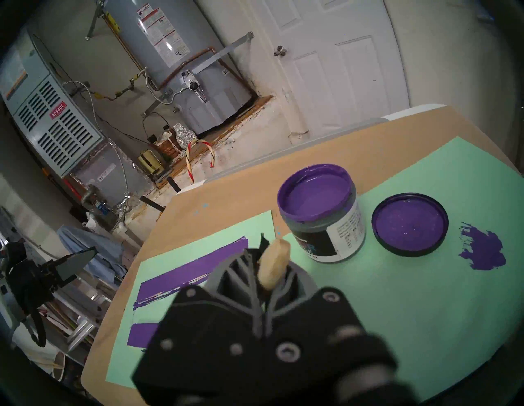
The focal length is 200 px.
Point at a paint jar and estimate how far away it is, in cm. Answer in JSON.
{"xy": [317, 202], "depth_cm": 18.2}
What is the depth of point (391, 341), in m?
0.13
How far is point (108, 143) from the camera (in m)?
1.18
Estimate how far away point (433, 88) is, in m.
0.70
